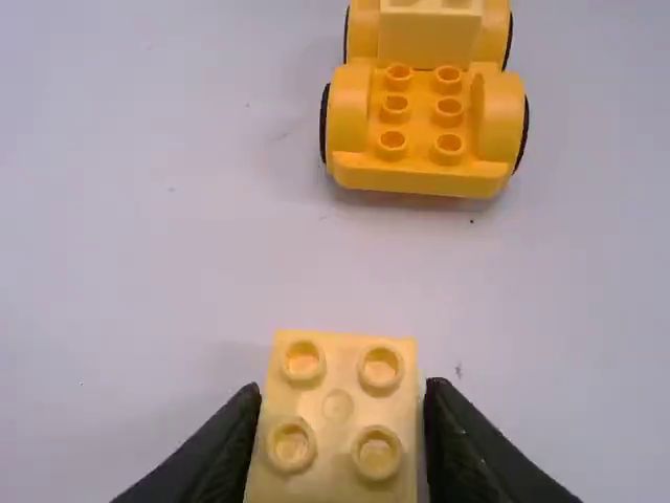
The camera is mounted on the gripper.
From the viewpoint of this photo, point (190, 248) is thirteen centimetres away.
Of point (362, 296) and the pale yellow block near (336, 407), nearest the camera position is the pale yellow block near (336, 407).
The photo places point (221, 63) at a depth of eighteen centimetres.
